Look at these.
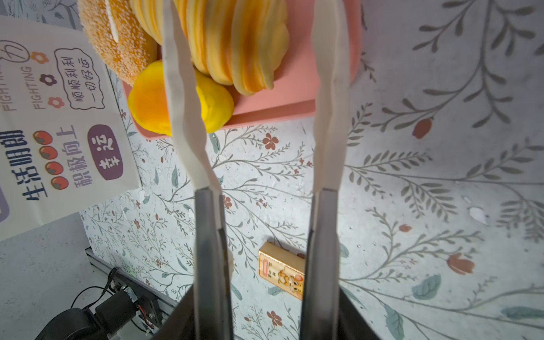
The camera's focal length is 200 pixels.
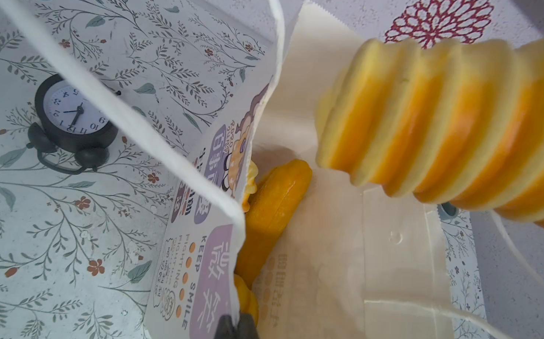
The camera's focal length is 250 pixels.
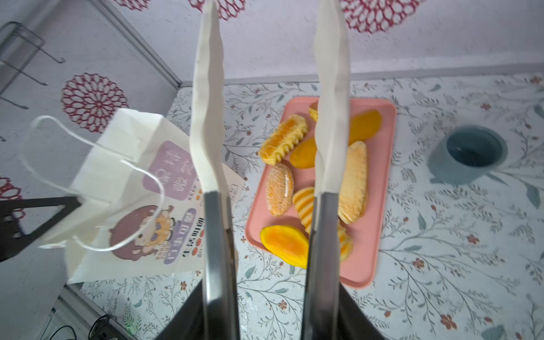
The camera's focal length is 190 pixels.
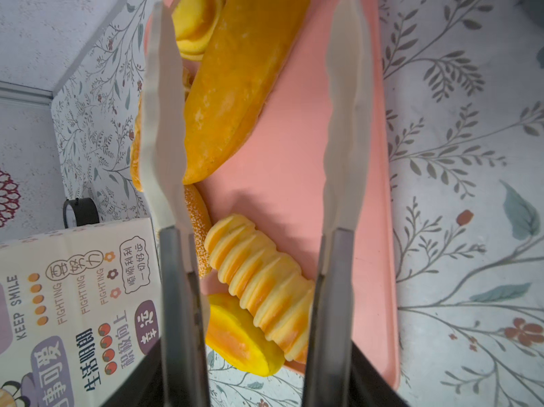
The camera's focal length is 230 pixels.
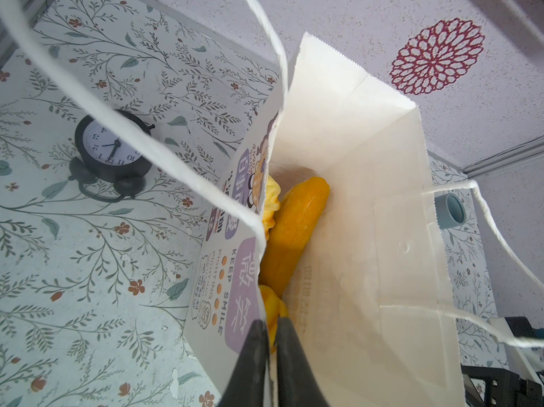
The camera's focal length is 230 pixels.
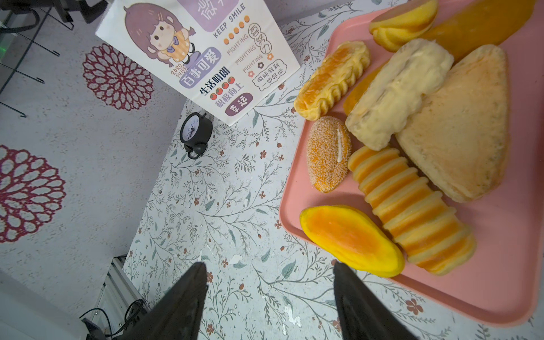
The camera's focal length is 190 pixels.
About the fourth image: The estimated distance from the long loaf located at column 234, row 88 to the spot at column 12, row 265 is 28 cm.
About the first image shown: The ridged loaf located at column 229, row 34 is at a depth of 12 cm.
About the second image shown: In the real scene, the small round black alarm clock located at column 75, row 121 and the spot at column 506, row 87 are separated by 37 cm, point to point.
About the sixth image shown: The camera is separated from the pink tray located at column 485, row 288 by 18 cm.
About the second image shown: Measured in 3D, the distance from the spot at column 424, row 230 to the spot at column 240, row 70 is 41 cm.
